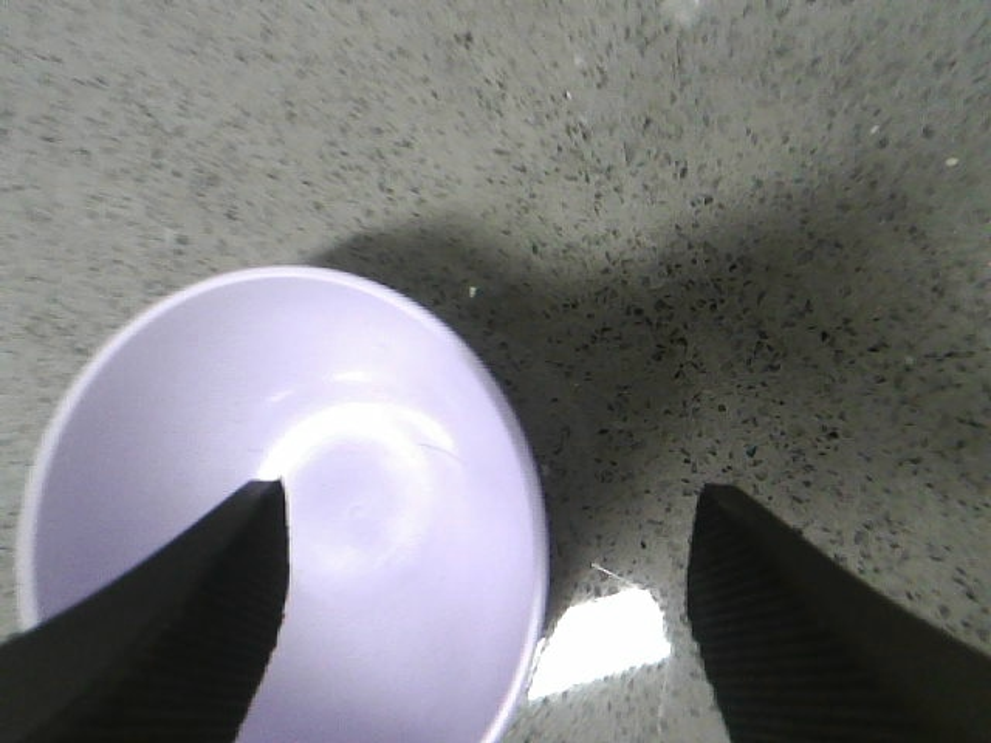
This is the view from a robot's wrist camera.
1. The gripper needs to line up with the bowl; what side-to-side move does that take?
left by 48 mm
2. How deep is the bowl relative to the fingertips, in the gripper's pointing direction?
89 mm
